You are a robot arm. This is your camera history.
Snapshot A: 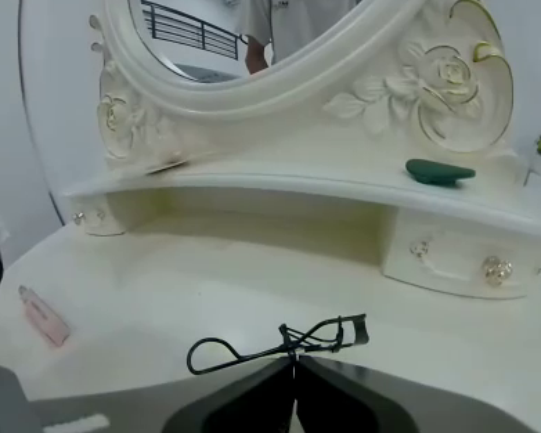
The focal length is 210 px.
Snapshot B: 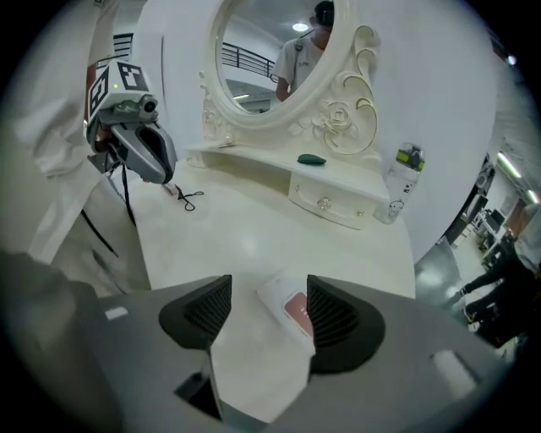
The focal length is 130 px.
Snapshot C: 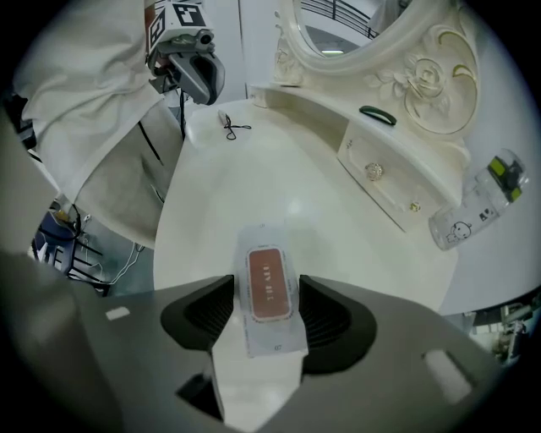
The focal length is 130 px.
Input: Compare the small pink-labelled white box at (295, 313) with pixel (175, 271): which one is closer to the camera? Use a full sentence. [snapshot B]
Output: Of the small pink-labelled white box at (295, 313) and pixel (175, 271), nearest the camera position is the small pink-labelled white box at (295, 313).
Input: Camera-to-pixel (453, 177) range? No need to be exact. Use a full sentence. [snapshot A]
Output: Measured from the camera, pixel (453, 177) is 117 millimeters away.
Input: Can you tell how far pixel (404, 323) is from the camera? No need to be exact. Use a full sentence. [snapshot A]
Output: Looking through the camera, pixel (404, 323) is about 123 millimeters away.
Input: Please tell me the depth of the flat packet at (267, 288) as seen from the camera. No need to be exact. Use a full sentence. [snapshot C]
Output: The camera sees the flat packet at (267, 288) at a depth of 98 millimeters.
